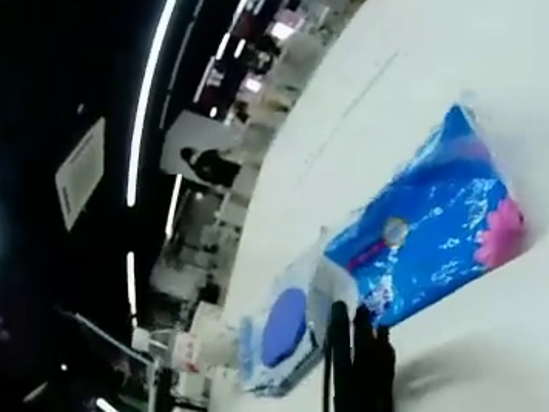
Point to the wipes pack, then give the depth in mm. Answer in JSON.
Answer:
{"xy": [282, 326], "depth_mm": 314}

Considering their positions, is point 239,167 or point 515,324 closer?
point 515,324

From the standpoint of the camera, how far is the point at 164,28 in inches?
147.35

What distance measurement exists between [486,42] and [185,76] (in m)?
5.533

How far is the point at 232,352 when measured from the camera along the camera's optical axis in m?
0.397

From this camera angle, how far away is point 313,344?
231 mm

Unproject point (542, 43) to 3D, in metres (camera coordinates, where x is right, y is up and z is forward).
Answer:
(0.145, 0.107, 0.127)

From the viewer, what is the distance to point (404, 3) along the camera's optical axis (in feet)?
1.393

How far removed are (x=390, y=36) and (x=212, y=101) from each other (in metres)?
3.767

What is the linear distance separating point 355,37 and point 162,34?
13.381ft

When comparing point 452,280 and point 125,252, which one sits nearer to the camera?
point 452,280

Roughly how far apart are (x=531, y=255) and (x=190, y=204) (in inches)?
207.45

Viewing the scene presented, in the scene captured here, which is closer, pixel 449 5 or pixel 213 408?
pixel 449 5

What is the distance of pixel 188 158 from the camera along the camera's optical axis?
3738 mm

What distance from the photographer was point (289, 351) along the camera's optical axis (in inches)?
11.21

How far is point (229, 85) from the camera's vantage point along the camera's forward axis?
147.24 inches

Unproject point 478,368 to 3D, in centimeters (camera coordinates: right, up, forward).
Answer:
(8.2, -6.5, 10.1)

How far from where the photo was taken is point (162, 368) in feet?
2.360
